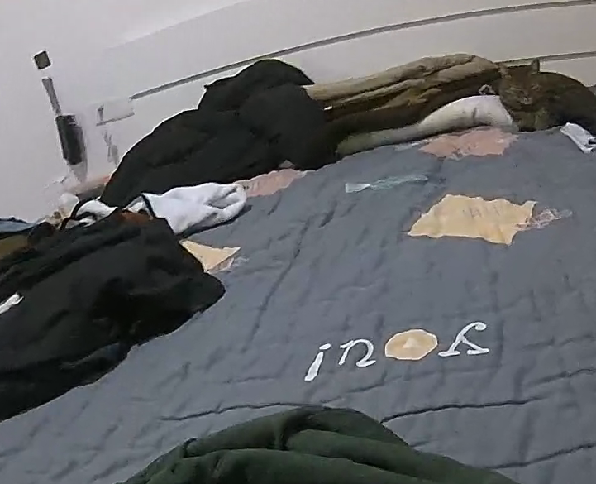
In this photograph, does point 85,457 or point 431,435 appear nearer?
point 431,435

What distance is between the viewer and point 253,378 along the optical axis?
25.85 inches

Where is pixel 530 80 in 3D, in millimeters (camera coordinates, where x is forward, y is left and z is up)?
(1506, -616, 441)

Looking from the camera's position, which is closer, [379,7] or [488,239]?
[488,239]

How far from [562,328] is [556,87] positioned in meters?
1.125

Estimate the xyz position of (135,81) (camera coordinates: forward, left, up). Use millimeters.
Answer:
(2051, 534, 573)

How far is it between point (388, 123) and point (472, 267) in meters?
0.880

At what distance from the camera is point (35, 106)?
7.169ft

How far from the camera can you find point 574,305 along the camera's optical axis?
639 millimetres

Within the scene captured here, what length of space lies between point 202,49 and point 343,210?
104.9 cm

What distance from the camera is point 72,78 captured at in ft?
6.988

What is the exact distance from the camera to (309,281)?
87.9 cm

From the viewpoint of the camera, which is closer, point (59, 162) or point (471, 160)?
point (471, 160)

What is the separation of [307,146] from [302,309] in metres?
0.838

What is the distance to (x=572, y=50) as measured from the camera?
5.739ft

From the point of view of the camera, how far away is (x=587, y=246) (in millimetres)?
778

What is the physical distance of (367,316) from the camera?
73.2 cm

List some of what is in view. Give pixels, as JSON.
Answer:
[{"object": "dark green garment", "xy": [347, 482]}]
